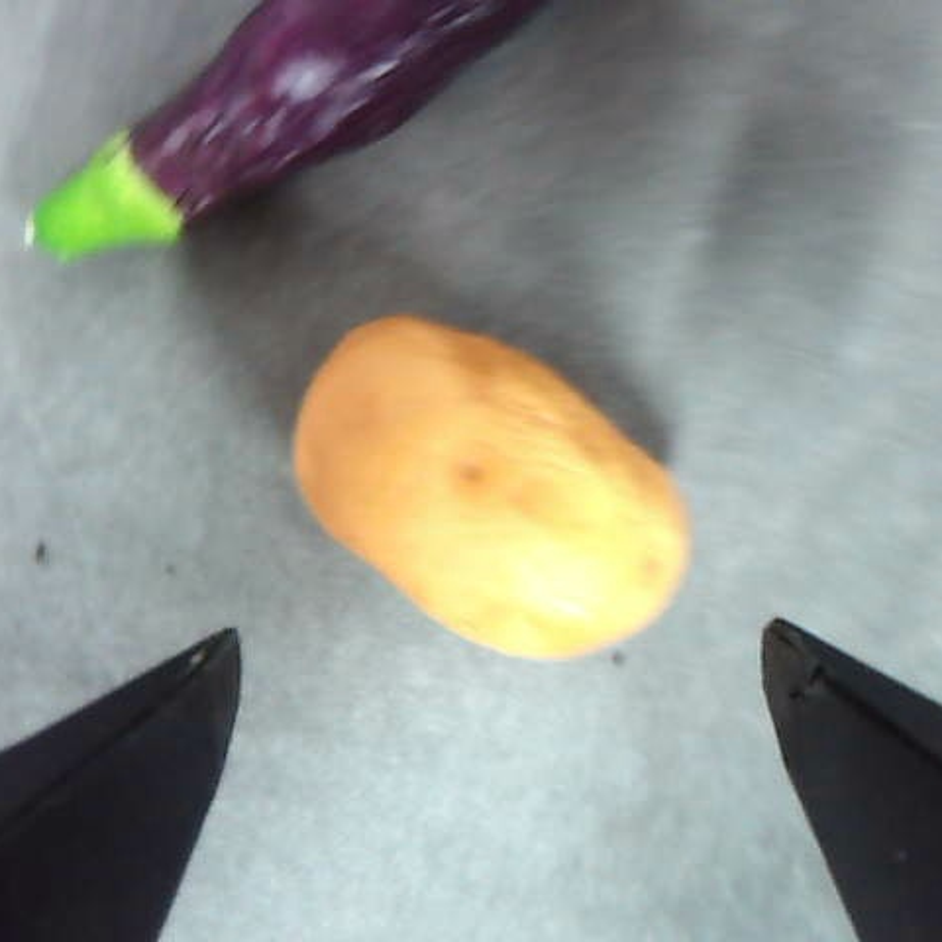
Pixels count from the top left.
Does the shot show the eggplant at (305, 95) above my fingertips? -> yes
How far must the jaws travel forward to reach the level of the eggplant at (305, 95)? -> 75 mm
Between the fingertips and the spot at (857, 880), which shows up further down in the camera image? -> the spot at (857, 880)
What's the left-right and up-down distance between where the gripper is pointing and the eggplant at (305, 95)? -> left by 39 mm and up by 80 mm
